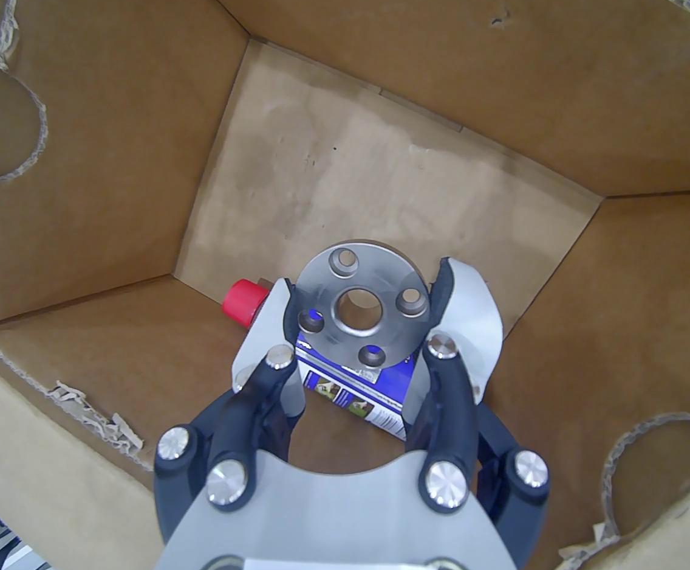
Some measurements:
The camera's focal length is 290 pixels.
* **further back: the metal flange located at x=384, y=325 or the spot at pixel x=100, y=140:** spot at pixel x=100, y=140
* **less depth (the spot at pixel x=333, y=132 vs the box located at x=122, y=125):** box located at x=122, y=125
* **the red-capped blue can located at x=359, y=393 distance from viewpoint (m):** 0.193
* **the spot at pixel x=584, y=457 z-depth (m):** 0.113
* **farther one between the spot at pixel x=590, y=556 and the spot at pixel x=556, y=458:** spot at pixel x=556, y=458
* **sensor-to-spot at pixel x=357, y=278 distance (m):** 0.114
* **est. distance the metal flange located at x=384, y=325 to the box located at x=122, y=125 (m):** 0.192
